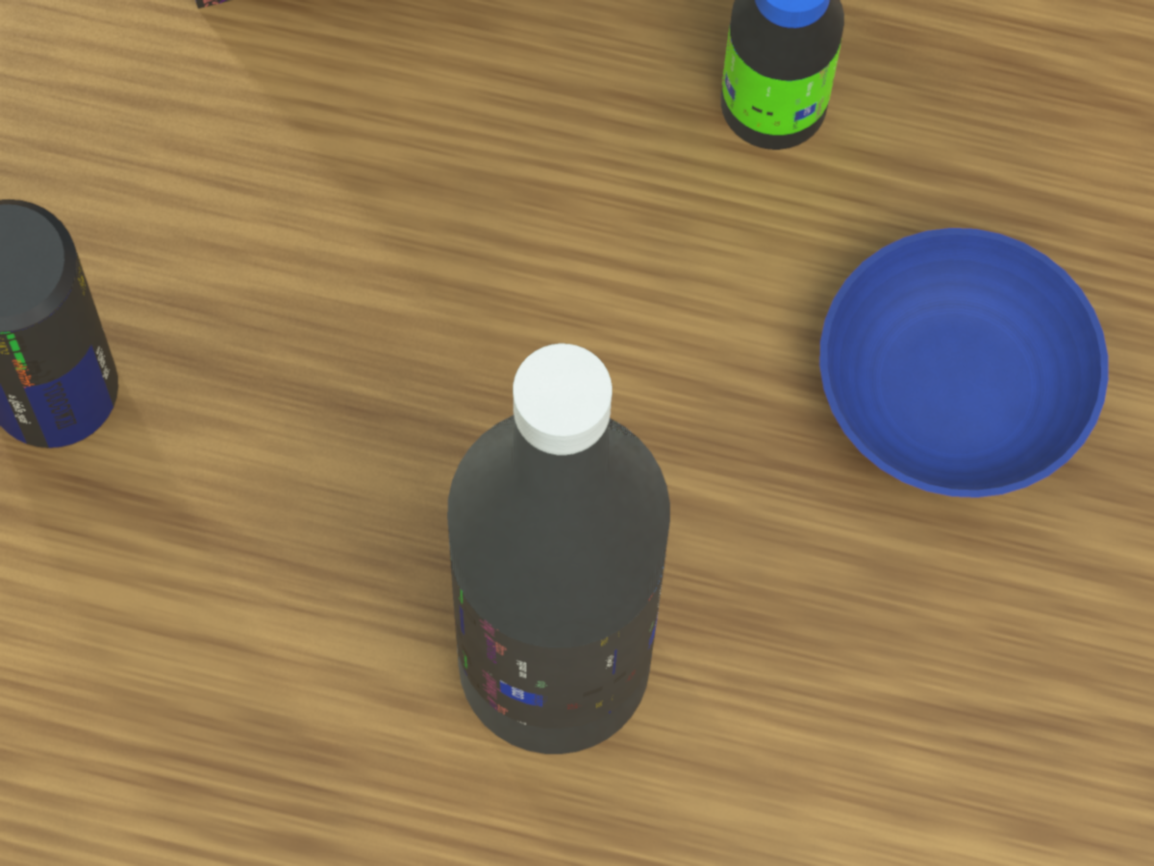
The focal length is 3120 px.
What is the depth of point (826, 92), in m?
1.286
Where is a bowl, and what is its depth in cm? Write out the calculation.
Pixel: (964, 362)
Endpoints: (820, 362), (1107, 362)
Span in pixels = 1107 − 820 = 287 px
Physical span ≈ 11.5 cm
Distance from the camera = focal length × physical span ÷ span in pixels = 3120 × 11.5 ÷ 287 = 125.0 cm
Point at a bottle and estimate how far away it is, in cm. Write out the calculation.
Pixel: (557, 560)
Endpoints: (449, 549), (665, 549)
Span in pixels = 665 − 449 = 216 px
Physical span ≈ 7.3 cm
Distance from the camera = focal length × physical span ÷ span in pixels = 3120 × 7.3 ÷ 216 = 105.4 cm
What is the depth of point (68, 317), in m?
1.161
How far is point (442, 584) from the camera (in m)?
1.247
